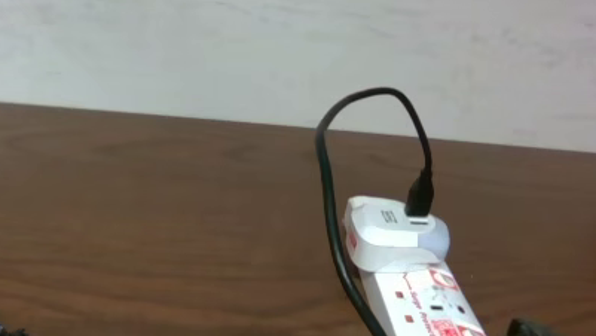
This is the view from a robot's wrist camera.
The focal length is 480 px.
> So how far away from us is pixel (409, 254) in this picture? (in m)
About 0.353 m
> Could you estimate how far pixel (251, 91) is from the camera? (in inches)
About 24.0 in
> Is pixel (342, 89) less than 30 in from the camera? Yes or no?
Yes
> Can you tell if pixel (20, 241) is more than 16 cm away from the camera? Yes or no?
Yes
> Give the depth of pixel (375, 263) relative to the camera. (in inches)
About 13.9 in
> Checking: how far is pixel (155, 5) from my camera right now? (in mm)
About 548 mm
